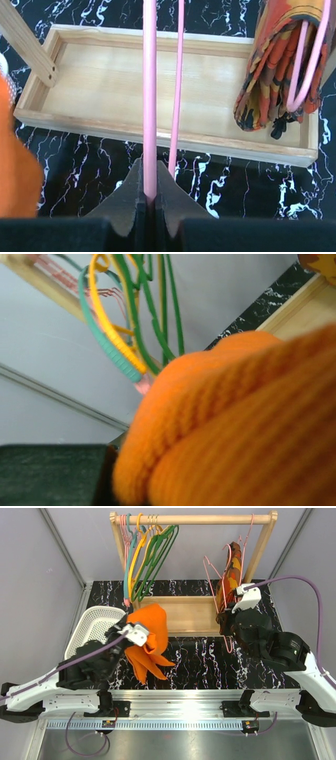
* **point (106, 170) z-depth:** 22.4 inches
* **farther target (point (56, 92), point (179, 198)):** point (56, 92)
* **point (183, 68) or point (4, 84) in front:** point (4, 84)
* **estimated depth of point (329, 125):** 22.3 inches
